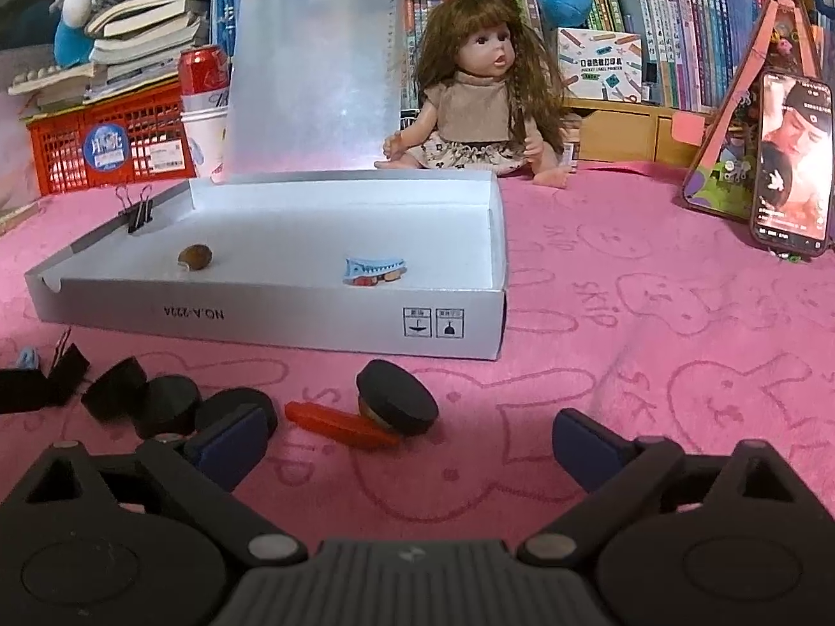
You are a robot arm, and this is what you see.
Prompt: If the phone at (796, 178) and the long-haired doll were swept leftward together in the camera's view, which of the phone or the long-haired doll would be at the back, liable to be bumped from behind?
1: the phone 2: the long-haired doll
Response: 1

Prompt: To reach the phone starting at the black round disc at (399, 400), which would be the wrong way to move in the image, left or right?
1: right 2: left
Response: 2

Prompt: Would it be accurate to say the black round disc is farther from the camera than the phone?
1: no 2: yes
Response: 1

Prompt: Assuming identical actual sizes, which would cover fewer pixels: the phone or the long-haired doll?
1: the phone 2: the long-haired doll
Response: 2

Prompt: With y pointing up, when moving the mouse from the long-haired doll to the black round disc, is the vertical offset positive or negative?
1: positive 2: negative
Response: 2

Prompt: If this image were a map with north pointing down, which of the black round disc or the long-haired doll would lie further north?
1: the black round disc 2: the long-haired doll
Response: 1

